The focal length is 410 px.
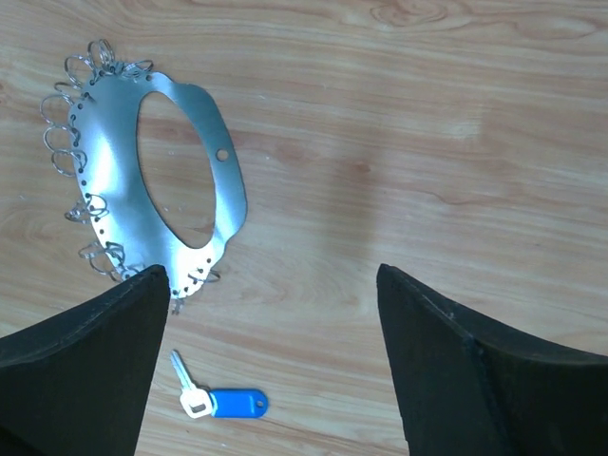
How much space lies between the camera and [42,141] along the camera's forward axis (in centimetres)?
28.8

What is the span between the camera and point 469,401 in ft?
0.26

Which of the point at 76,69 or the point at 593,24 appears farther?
the point at 76,69

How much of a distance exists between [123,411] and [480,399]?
0.08m

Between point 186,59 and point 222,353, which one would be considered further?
point 222,353

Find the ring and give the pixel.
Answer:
(230, 195)

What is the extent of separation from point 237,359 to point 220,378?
0.02 m

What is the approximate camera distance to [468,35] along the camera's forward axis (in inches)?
10.04

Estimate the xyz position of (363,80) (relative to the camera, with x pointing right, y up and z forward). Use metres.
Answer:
(0.038, 0.095, 0.264)

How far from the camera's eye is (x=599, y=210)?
26.1 cm

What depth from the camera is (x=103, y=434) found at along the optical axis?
88 mm

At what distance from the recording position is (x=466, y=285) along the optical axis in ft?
0.90

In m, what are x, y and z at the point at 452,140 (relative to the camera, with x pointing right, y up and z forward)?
(0.093, 0.055, 0.263)

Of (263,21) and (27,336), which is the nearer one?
(27,336)

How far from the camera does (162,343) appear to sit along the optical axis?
29.9 cm

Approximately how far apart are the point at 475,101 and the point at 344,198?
0.328 ft

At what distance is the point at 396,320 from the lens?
0.406 ft

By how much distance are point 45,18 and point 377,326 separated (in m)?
0.32
